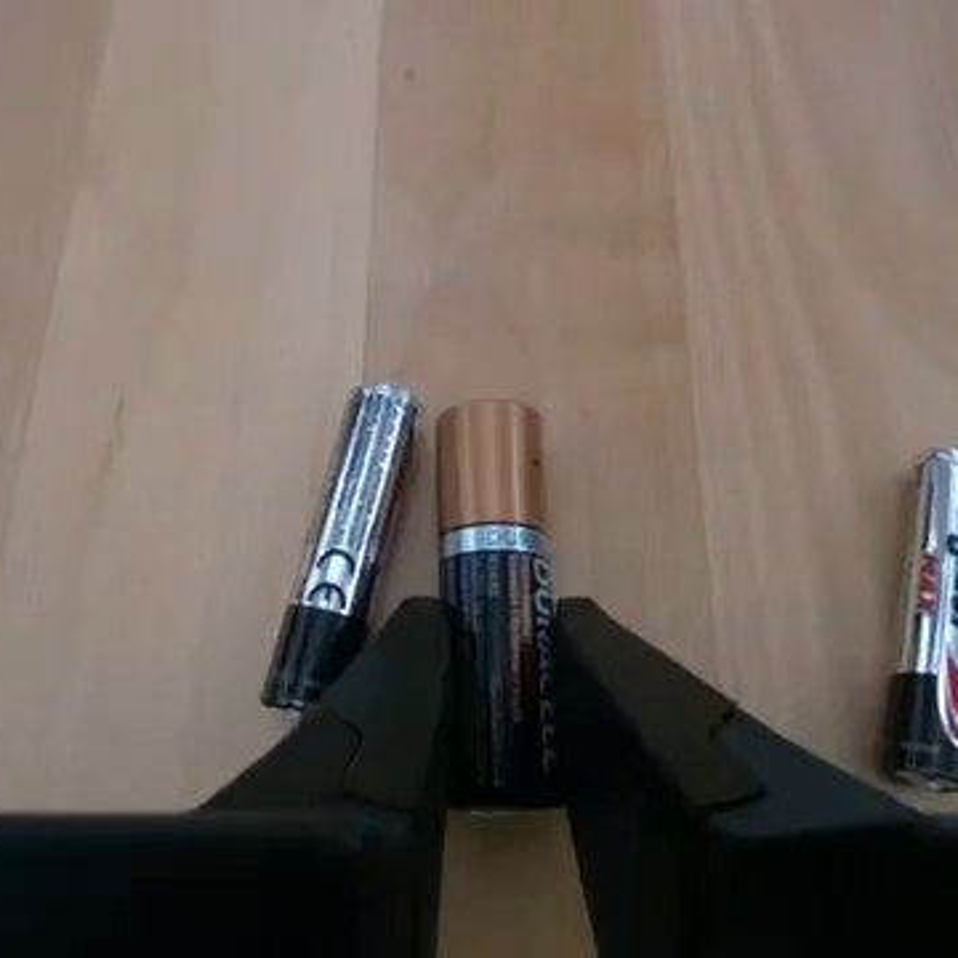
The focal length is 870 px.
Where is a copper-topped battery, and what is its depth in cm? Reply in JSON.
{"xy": [493, 576], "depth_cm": 9.6}
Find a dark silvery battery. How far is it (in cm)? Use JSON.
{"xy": [341, 541], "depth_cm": 9.8}
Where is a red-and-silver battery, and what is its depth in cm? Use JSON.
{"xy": [943, 618], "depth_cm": 9.7}
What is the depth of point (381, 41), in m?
0.129
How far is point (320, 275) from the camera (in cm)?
11.6
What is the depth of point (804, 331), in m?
0.115
